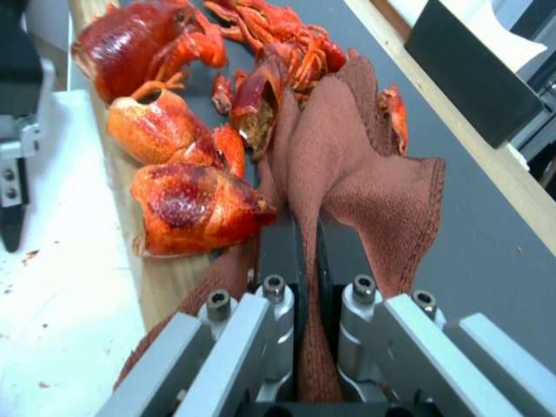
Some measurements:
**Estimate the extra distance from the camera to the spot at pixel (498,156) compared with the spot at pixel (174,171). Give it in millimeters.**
345 millimetres

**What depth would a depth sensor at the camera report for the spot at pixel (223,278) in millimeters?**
128 millimetres

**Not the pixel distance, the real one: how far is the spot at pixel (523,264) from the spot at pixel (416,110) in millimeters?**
185 millimetres

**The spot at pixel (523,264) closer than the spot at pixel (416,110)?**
yep

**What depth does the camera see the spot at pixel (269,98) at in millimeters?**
184 millimetres

